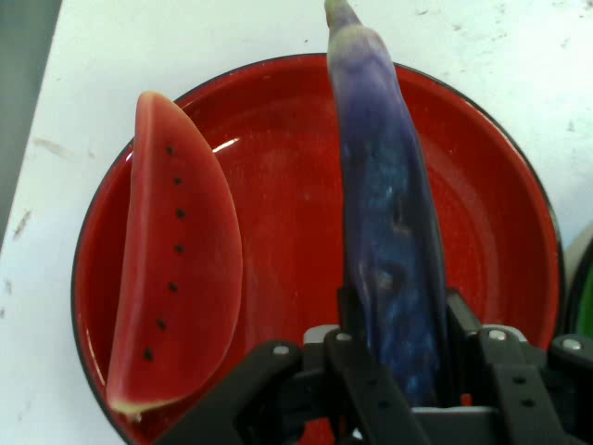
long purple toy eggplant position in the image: <389, 241>
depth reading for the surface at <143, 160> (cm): 26
